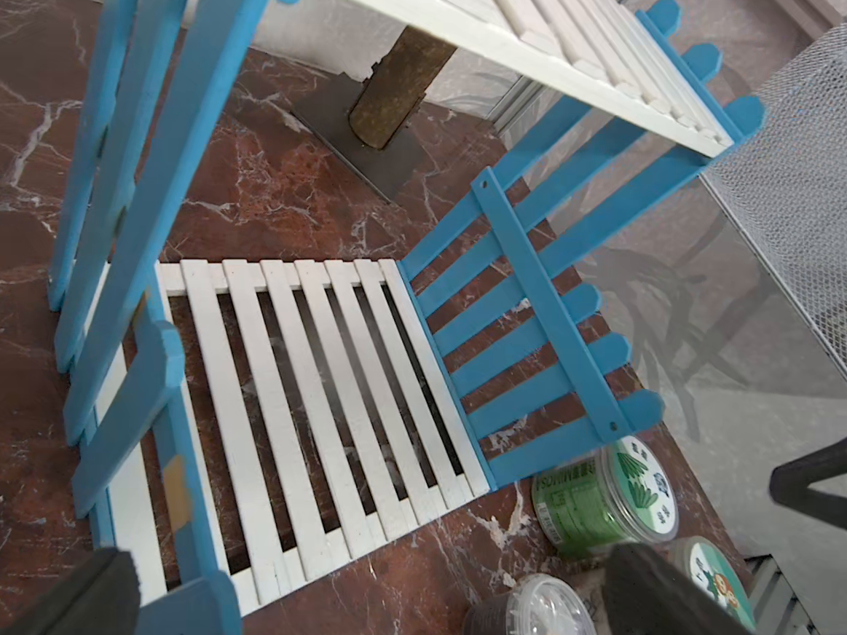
left or right of the gripper, the green can at <603, 500>? Tell me briefly.
From what I can see, right.

From where this photo was taken, how far away is the green can at <603, 500>? No need to be exact. Tell me briefly.
That's 395 millimeters.

